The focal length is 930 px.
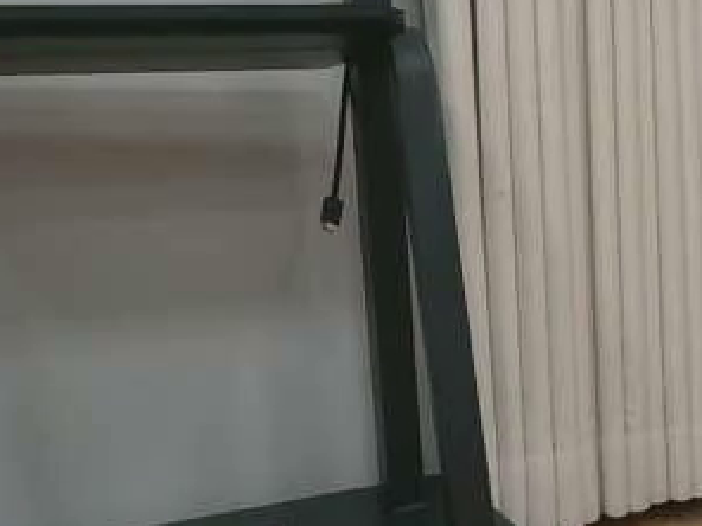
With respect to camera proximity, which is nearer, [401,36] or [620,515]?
[401,36]

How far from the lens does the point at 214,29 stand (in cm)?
74.4

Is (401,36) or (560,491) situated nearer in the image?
(401,36)

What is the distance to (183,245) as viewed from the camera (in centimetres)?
104.3

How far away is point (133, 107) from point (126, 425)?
0.341m

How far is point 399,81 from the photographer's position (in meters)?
0.821

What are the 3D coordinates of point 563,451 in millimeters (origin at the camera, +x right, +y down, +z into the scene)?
(241, 214, 1022)

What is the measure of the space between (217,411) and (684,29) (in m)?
0.684

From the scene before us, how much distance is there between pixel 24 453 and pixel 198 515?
198mm

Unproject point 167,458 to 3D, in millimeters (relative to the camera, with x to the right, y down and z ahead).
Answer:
(-204, 221, 1055)

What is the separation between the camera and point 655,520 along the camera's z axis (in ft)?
3.576

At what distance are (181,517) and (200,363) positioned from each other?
0.179 metres

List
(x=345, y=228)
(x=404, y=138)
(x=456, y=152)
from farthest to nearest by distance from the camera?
(x=345, y=228), (x=456, y=152), (x=404, y=138)

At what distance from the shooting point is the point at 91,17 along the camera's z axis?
71.5 cm

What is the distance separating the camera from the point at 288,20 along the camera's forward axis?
0.748 metres

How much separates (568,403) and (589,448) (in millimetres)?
63

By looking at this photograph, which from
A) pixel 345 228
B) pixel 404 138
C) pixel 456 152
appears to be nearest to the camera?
pixel 404 138

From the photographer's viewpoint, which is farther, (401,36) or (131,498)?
(131,498)

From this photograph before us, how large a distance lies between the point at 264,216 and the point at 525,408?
14.27 inches

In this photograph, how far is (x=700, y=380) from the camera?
3.507 feet

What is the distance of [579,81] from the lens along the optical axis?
39.67 inches

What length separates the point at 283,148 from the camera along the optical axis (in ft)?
3.500

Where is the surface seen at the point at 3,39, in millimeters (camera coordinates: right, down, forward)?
(-247, -160, 713)
